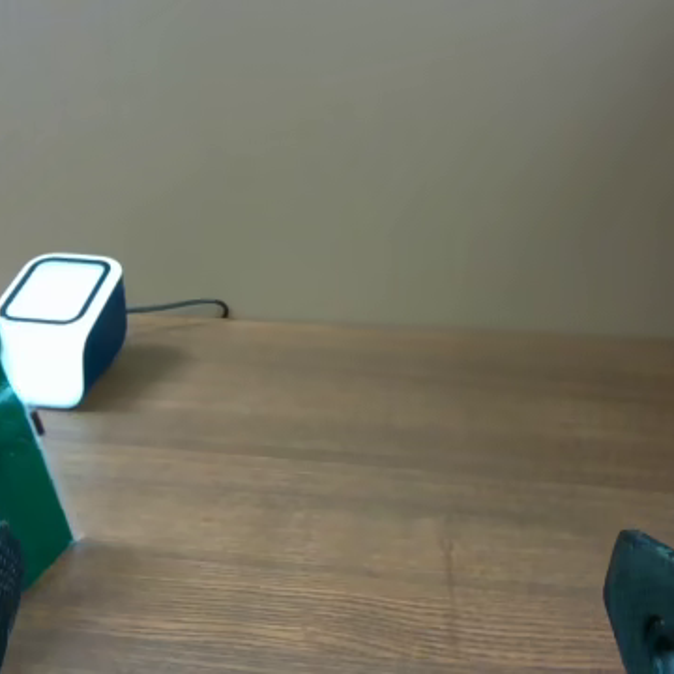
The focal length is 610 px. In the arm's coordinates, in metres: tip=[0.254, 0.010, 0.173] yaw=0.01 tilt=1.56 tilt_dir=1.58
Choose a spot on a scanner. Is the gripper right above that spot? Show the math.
Scanner: pixel (60, 324)
Spot straight below the gripper: below the picture
Gap right in the picture ≈ -0.193 m
Gap up in the picture ≈ 0.352 m
Picture right, in the arm's axes = (cos(yaw), sin(yaw)) = (cos(0.01), sin(0.01)) = (1.000, 0.010)
Picture up, in the arm's axes = (-sin(yaw), cos(yaw)) = (-0.010, 1.000)
Move = gap right × picture right + gap up × picture up = -0.193 × (1.000, 0.010) + 0.352 × (-0.010, 1.000) = (-0.197, 0.350) m
Target = tip + move = (0.254, 0.010) + (-0.197, 0.350) = (0.057, 0.360) m
Distance to move = √((-0.197)² + 0.350²) = 0.402 m
Lined up (within 0.02 m)? 0.402 ≥ 0.02, so no
